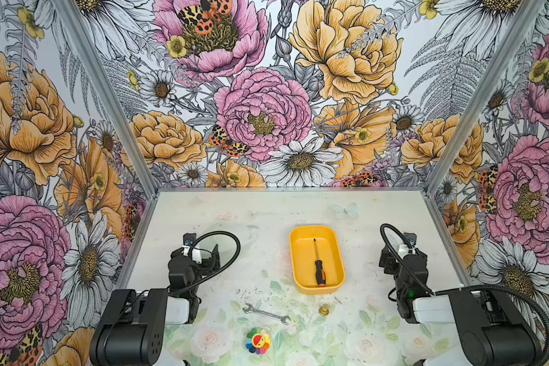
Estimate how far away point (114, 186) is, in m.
1.00
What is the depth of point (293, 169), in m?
1.20
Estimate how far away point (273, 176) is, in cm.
123.4
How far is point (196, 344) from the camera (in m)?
0.84
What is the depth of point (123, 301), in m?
0.50
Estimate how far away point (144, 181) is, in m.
1.21
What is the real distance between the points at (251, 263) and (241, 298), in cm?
12.9
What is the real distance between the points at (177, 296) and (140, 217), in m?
0.58
